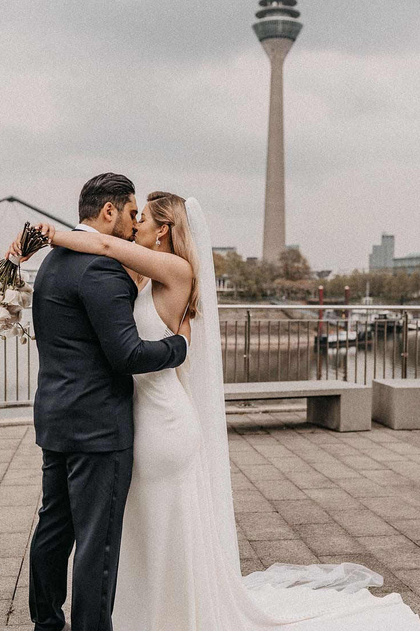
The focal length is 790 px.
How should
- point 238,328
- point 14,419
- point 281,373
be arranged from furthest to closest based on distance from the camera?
point 281,373
point 238,328
point 14,419

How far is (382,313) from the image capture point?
11.1 m

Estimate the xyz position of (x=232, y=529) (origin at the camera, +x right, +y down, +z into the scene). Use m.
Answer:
(0.09, 0.90, 3.28)

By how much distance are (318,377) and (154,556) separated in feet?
27.6

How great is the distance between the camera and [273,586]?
3.81 m

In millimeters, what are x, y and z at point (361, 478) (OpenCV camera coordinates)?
(1251, 1343, 6453)

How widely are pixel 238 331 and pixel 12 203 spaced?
13.7 ft

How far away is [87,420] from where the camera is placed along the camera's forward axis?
2.86m

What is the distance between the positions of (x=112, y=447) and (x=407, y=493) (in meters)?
3.72

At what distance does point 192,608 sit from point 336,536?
6.74ft

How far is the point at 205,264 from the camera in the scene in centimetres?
322

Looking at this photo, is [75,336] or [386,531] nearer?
[75,336]

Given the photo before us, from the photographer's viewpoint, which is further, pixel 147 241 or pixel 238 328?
pixel 238 328

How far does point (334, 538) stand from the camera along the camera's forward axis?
15.8 ft

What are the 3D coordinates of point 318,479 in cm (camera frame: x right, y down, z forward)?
(88, 134, 641)

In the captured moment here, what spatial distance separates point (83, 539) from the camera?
2883mm

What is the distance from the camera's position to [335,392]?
850 cm

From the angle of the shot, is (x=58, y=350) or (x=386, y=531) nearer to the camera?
(x=58, y=350)

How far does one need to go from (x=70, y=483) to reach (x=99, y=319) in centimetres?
64

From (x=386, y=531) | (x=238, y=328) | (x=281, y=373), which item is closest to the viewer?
(x=386, y=531)

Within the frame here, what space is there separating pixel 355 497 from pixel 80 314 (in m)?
3.64

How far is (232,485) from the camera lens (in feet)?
20.2

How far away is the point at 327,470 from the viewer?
22.0 feet
